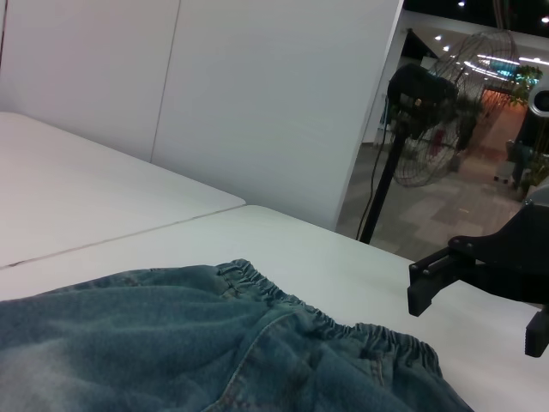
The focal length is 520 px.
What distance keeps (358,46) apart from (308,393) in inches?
24.80

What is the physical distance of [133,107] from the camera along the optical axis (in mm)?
1016

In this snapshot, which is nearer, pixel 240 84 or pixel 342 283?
pixel 342 283

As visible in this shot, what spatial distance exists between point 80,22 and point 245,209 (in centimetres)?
52.2

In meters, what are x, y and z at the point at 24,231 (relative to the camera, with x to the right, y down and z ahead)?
(-0.258, 0.023, 0.557)

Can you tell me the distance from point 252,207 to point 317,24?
0.320 meters

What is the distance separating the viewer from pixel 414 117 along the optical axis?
1.546 metres

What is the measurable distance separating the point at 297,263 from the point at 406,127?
3.364 feet

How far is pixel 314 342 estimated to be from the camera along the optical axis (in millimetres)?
435

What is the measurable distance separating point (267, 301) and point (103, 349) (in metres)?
0.176

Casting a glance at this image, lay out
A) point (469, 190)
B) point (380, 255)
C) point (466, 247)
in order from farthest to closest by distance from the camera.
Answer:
point (469, 190) > point (380, 255) > point (466, 247)

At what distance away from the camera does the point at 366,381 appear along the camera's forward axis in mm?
375

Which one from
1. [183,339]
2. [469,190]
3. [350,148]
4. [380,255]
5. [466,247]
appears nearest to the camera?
[183,339]

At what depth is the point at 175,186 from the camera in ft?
2.881

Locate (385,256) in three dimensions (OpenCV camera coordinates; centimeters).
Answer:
(17.5, 7.1, 78.4)

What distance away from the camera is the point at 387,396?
0.367m

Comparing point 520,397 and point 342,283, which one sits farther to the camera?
point 342,283

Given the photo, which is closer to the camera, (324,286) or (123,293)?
(123,293)

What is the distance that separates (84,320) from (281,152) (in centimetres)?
59.2

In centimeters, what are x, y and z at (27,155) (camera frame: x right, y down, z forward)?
(-38.6, -8.5, 84.1)

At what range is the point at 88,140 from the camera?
106.0 centimetres

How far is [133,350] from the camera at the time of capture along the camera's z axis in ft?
1.182

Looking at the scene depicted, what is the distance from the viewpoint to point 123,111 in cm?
102.6
